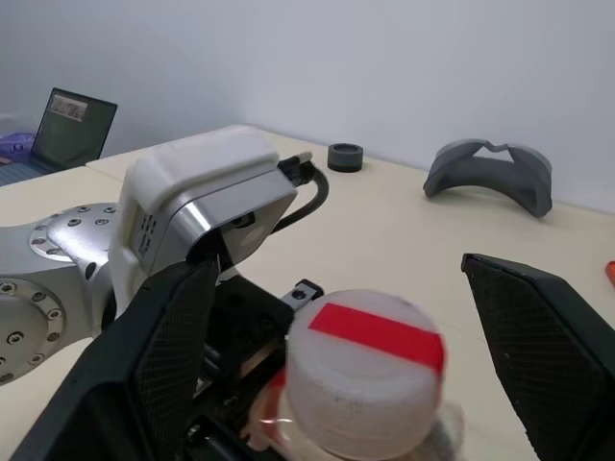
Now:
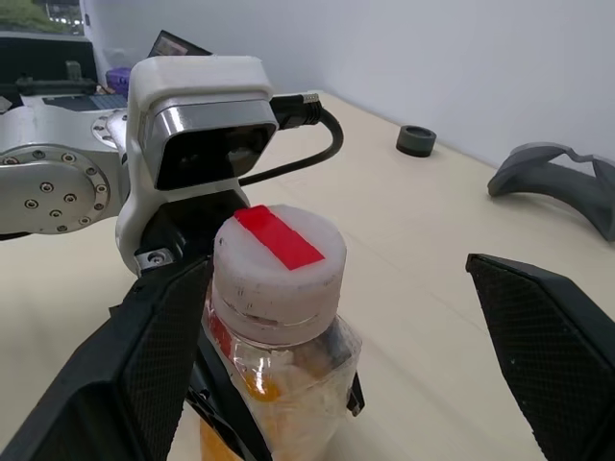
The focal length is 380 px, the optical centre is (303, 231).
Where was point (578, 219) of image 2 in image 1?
[508, 202]
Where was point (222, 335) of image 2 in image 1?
moved
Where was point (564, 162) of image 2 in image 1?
[484, 154]
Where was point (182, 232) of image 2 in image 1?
moved
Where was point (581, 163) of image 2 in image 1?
[499, 152]
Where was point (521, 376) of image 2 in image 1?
on the gripper
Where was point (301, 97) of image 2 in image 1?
moved
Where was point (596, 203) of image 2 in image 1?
[519, 185]
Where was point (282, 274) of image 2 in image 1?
moved
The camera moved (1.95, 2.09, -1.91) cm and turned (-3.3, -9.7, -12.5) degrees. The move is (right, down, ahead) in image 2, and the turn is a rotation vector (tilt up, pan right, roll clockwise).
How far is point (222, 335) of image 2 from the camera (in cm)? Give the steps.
Match in image 1: it moved, so can't triangulate
Depth by eye: about 11.6 cm
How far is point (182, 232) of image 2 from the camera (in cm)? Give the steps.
Match in image 1: it moved, so can't triangulate
Depth by eye: about 14.6 cm
